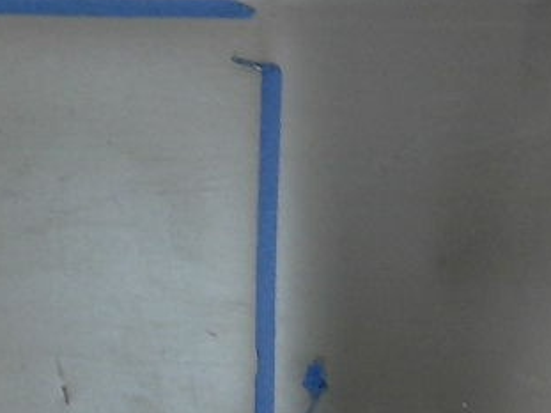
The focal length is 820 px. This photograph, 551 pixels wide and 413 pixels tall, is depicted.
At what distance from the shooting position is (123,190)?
415 millimetres

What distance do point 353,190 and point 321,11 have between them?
8.6 cm

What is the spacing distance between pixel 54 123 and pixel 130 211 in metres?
0.056

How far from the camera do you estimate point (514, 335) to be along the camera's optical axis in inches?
15.82

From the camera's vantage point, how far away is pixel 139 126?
41.1 centimetres

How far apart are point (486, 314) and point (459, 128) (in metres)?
0.094

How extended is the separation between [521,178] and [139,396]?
0.730ft

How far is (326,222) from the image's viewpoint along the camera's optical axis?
1.333 feet

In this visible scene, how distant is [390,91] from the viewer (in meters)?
0.397

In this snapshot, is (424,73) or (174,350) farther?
(174,350)

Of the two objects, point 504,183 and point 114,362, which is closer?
point 504,183

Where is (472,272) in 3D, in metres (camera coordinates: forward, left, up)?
(0.401, -0.098, -0.032)

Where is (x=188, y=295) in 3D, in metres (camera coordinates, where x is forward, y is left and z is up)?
(0.417, 0.043, -0.045)

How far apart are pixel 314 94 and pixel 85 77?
4.35 inches

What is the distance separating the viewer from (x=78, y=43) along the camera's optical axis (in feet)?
1.347

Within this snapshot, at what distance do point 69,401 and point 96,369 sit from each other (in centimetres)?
2.2

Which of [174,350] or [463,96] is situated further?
[174,350]

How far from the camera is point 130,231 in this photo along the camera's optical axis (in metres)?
0.417

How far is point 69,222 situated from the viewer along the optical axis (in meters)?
0.419

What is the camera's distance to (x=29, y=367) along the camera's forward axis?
1.407 ft

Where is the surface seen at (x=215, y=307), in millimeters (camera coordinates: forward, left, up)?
(416, 30, -51)
